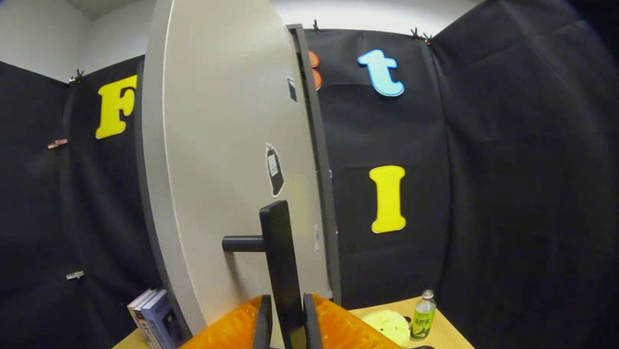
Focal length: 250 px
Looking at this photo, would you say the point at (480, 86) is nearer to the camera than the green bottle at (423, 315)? No
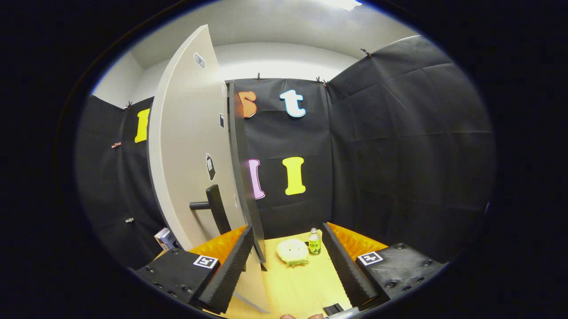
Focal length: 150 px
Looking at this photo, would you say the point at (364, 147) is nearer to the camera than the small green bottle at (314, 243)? No
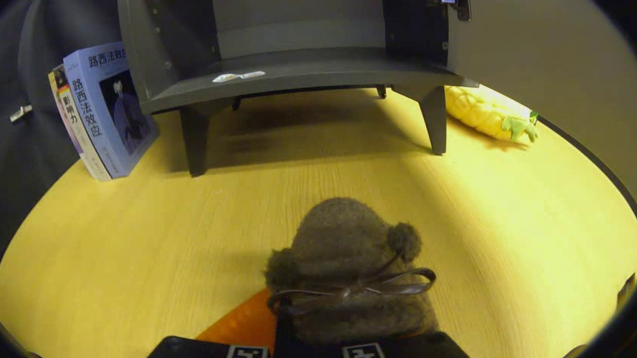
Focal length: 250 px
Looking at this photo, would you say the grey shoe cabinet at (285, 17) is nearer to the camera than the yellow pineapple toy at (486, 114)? No
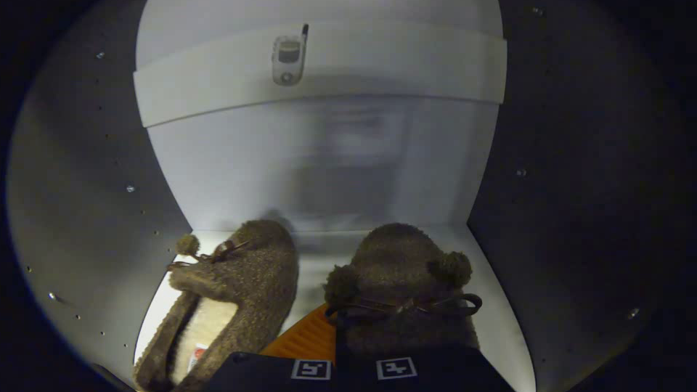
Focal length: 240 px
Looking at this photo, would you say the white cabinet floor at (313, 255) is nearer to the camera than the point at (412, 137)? No
